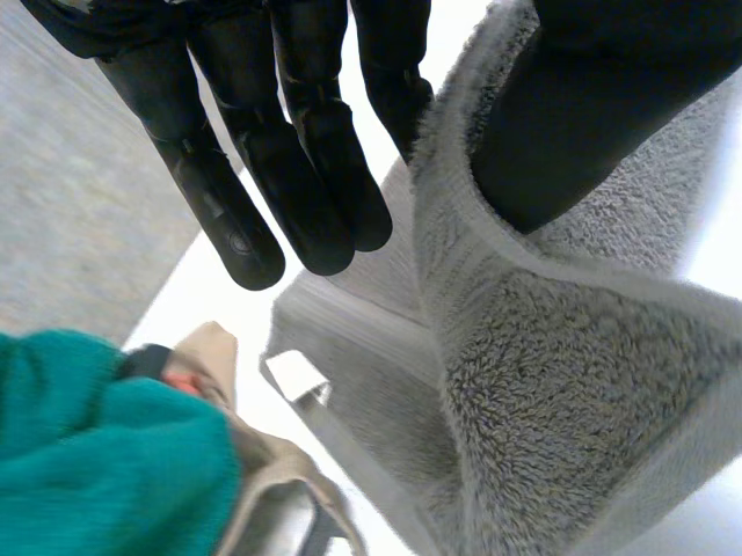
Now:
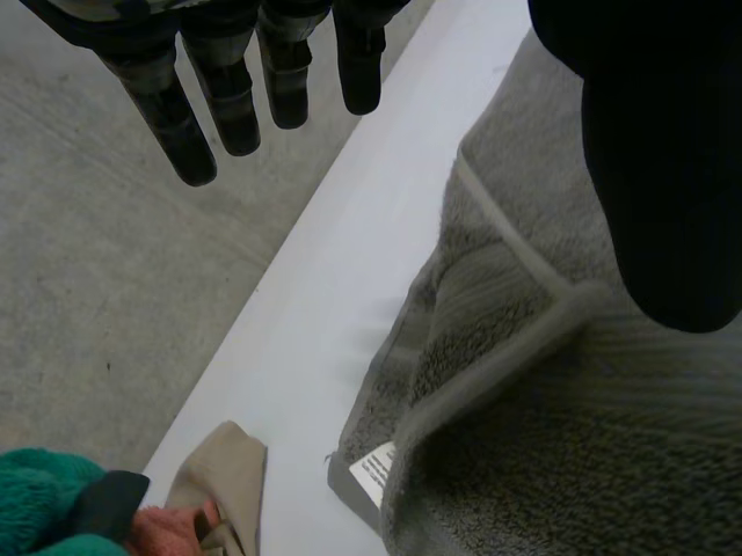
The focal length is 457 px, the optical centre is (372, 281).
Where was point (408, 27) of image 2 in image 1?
out of view
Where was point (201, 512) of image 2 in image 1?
[194, 377]
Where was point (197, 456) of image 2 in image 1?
[186, 342]
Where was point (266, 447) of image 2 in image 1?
[237, 339]
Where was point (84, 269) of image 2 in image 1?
[61, 182]
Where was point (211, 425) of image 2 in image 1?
[183, 323]
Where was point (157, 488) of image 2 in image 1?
hidden
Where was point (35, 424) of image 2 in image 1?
[22, 314]
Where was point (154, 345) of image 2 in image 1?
[125, 254]
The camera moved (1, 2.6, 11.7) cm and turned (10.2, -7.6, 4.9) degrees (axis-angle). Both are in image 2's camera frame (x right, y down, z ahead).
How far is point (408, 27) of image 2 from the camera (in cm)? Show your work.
Same point in image 1: out of view, so can't triangulate
Depth by eye ≈ 77.7 cm
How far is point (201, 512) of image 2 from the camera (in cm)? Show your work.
Same point in image 1: (194, 377)
Lens distortion: small
Without the rotation = (194, 377) rotated by (-10.2, 7.6, -4.9) degrees = (265, 473)
Disparity in x = 265 - 201 = 64 px
Pixels from centre = 265 - 372 = -107 px
Depth = (focal length · move right - pixels from centre · move ahead) / disparity = (457 · 1 - (-107) · 11.7) / 64 = (457 - (-1251.9)) / 64 = 1708.9 / 64 = 26.7 cm
